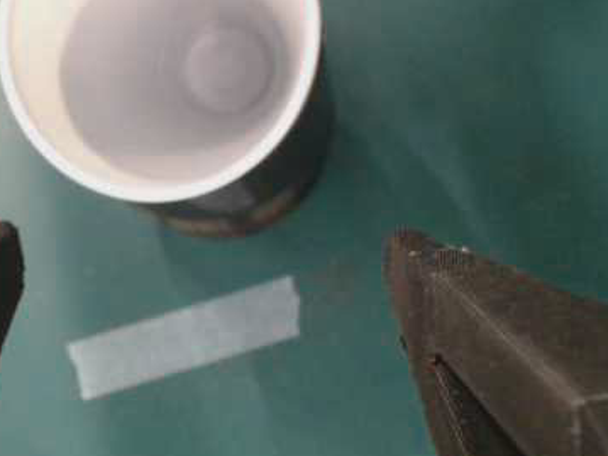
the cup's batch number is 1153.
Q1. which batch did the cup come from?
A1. batch 1153

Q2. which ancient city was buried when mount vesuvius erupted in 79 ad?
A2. pompeii was buried, along with nearby herculaneum.

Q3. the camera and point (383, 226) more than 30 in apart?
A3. nope

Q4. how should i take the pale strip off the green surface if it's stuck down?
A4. lift one corner and peel it back slowly so it doesn't tear.

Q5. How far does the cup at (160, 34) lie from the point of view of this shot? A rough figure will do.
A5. 13 in

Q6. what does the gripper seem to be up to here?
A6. it looks like it's moving in to pick up the cup.

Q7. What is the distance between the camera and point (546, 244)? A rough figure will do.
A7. 13 in

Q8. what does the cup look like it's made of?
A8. probably paper or thin card

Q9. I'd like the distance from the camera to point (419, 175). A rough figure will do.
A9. 13 in

